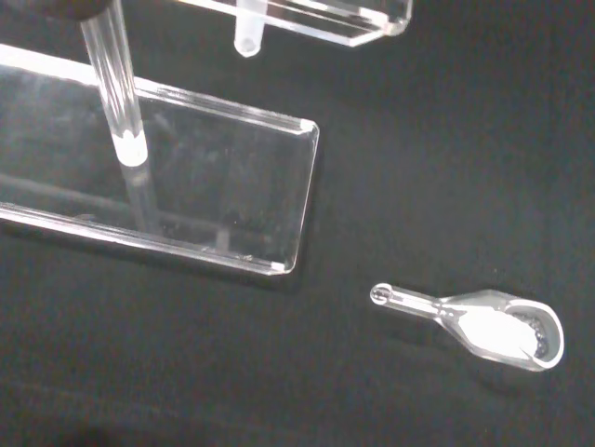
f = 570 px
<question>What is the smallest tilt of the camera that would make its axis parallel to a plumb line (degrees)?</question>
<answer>23°</answer>
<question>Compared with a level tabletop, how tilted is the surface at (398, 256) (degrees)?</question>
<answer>0°</answer>
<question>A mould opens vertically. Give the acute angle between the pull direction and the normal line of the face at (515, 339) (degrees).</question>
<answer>15°</answer>
